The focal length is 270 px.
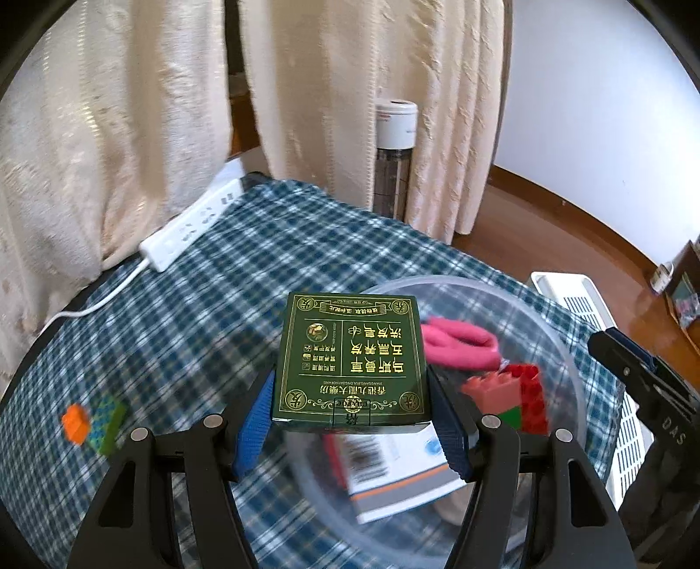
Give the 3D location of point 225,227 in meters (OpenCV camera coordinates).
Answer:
(-0.182, -0.100, 0.353)

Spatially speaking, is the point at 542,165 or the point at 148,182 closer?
the point at 148,182

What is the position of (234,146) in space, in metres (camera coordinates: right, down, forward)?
(-0.218, -0.279, 0.413)

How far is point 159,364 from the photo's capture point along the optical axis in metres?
0.210

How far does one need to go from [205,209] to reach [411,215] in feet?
2.321

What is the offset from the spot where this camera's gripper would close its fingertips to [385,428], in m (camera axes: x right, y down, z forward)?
(0.014, 0.020, -0.030)

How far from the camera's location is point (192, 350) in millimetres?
221

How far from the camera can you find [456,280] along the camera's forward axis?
22.8cm

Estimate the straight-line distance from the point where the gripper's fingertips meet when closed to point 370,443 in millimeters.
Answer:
48

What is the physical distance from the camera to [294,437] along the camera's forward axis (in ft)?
0.479

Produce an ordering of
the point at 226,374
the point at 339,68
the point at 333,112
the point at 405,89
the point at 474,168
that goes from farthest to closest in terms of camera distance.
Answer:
the point at 474,168, the point at 405,89, the point at 333,112, the point at 339,68, the point at 226,374

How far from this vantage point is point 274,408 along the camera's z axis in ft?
0.325

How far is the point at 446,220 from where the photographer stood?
125.1cm

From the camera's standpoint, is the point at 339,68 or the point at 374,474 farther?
the point at 339,68

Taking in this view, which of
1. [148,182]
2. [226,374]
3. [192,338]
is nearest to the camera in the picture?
[226,374]

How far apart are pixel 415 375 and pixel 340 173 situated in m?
0.468

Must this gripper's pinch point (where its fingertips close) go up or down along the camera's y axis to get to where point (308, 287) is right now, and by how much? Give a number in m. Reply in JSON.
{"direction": "up", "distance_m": 0.043}

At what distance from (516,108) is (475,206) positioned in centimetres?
129.9

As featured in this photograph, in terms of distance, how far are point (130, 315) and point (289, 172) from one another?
0.397 metres

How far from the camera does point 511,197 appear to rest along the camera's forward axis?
190.4cm

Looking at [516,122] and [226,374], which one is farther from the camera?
[516,122]

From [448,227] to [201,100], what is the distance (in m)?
1.267

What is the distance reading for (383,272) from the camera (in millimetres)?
277

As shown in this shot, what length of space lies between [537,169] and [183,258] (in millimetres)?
2552

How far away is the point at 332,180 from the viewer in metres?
0.501

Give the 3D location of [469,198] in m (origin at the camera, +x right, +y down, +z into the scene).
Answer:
(0.624, -0.515, 1.249)

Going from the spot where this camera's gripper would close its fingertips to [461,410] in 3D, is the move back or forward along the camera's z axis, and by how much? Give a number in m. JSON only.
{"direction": "back", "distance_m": 0.050}
